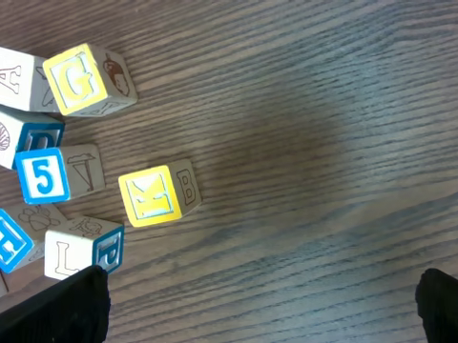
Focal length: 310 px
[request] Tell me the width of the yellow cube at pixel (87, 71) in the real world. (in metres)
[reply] It's about 0.041m across.
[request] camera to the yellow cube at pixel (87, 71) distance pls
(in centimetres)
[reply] 15.8cm.
